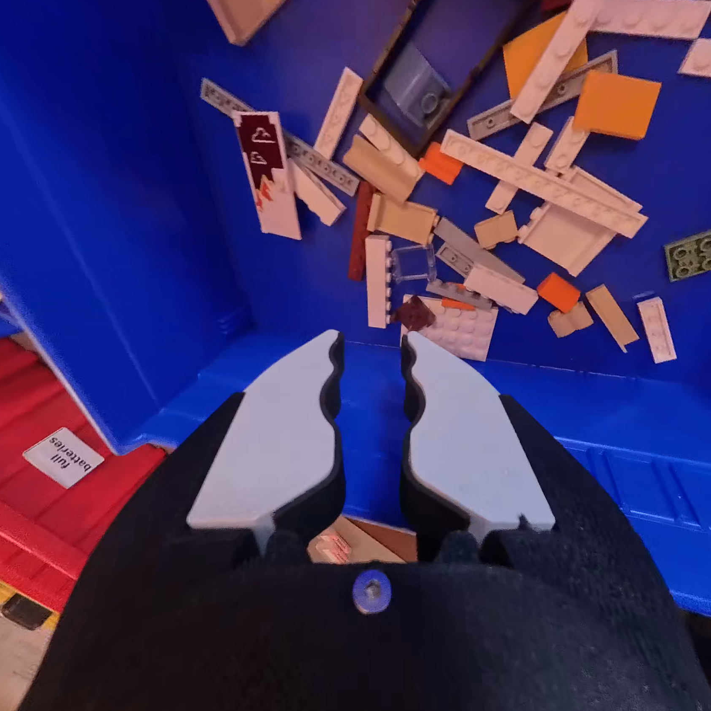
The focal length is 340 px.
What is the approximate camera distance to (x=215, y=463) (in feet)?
0.247

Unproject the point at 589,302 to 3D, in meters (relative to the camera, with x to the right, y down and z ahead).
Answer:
(0.104, -0.023, 0.145)

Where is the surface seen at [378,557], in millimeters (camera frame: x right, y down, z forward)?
(22, 184, 305)

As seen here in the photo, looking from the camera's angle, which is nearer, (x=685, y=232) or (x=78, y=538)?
(x=685, y=232)

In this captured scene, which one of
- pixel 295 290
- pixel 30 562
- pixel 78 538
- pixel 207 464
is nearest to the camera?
pixel 207 464

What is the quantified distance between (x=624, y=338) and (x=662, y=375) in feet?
0.101

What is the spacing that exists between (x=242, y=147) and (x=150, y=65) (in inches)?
1.70

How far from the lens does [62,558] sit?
236mm

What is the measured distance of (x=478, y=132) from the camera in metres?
0.131

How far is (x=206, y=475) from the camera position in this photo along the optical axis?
0.239 feet

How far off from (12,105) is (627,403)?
0.259m

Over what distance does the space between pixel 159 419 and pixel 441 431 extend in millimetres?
153

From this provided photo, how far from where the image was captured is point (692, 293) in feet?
0.443

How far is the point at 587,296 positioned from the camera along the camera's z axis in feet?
0.480

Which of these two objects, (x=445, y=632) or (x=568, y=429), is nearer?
(x=445, y=632)

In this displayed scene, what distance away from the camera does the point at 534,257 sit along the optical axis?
15.0 cm

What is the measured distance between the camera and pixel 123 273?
0.504ft
